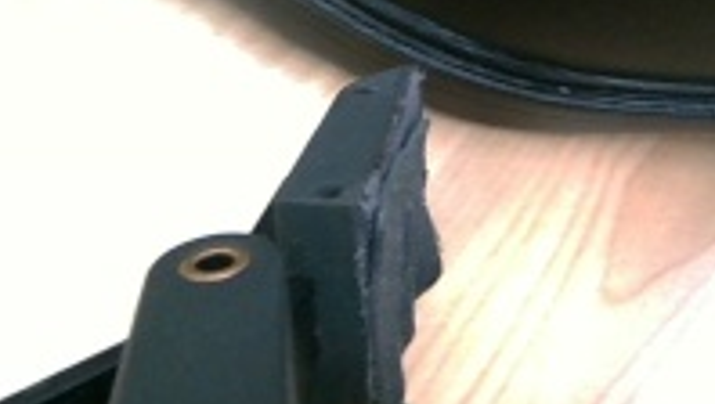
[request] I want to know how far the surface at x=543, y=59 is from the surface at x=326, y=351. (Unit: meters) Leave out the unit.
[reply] 0.074
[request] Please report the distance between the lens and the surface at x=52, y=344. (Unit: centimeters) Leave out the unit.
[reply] 12.7
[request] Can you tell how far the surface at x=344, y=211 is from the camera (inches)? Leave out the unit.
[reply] 2.9
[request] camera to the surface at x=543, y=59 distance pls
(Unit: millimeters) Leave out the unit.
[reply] 133
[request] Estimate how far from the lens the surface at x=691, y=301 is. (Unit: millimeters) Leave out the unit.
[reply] 144
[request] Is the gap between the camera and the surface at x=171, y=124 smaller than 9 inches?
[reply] Yes
